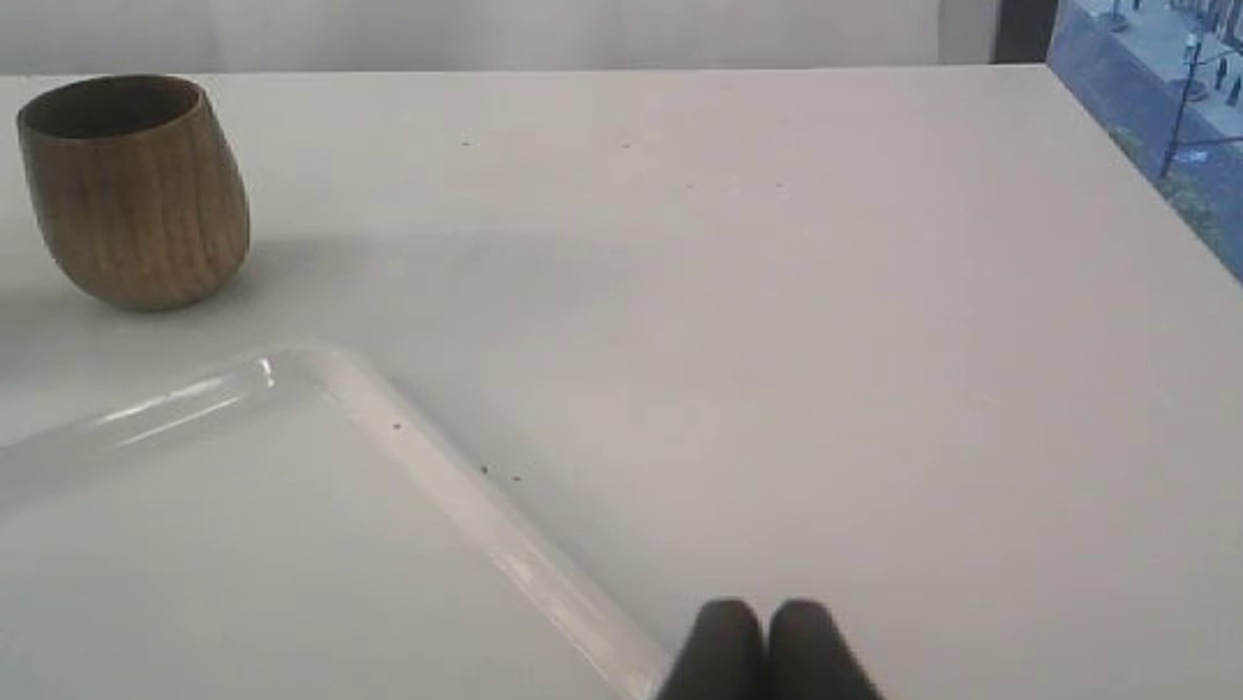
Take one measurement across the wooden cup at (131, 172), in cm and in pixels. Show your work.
Actual size: about 10.1 cm
Edges: (108, 76), (166, 309)
Apparent size = sqrt((166 - 108)^2 + (309 - 76)^2) = 240 px
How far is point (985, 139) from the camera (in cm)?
61.6
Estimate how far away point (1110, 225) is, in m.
0.54
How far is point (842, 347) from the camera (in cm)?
44.5
